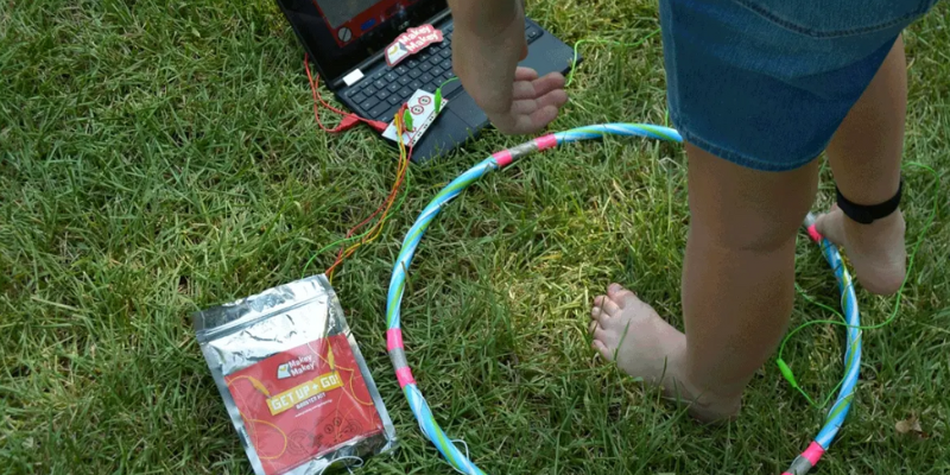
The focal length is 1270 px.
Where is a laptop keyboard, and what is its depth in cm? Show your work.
Position in the image: (413, 78)
Edges: (356, 102), (530, 24)
Apparent span = sqrt((530 - 356)**2 + (102 - 24)**2) = 191 px
Actual span ~ 25.5 cm
Distance from the camera = focal length * actual span / apparent span = 1270 * 25.5 / 191 = 169.6 cm
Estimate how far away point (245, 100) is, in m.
1.669
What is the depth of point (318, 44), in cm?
167.1
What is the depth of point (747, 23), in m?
1.003
